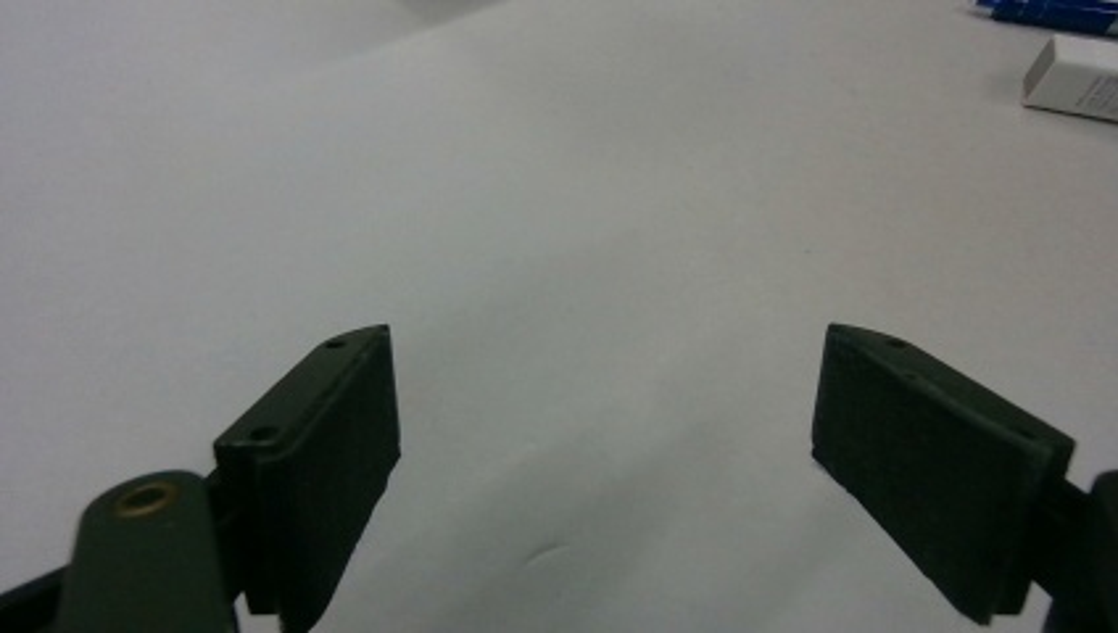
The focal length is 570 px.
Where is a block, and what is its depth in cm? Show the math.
Pixel: (1074, 75)
Edge pixels: (1068, 112), (1081, 39)
Size in pixels = √((1081 - 1068)² + (112 - 39)²) = 74 px
True size ≈ 2.7 cm
Depth = focal length · true size / size in pixels = 570 · 2.7 / 74 = 20.8 cm
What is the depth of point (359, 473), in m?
0.081
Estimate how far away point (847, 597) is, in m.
0.120
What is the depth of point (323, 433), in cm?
7.0
